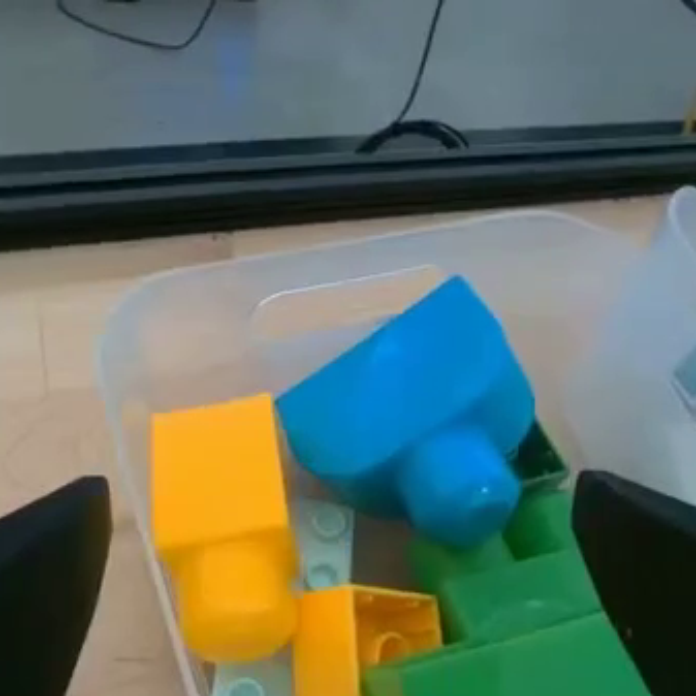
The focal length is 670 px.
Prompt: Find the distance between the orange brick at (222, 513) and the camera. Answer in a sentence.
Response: Seen from the camera, the orange brick at (222, 513) lies at a depth of 6.0 in.

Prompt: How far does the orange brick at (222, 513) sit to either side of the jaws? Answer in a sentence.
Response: Centering the tool tip on the orange brick at (222, 513) calls for a sideways translation of 0.9 in to the left.

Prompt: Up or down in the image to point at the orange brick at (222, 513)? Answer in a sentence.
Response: In this camera frame, the fingers aim at the orange brick at (222, 513) once they move down.

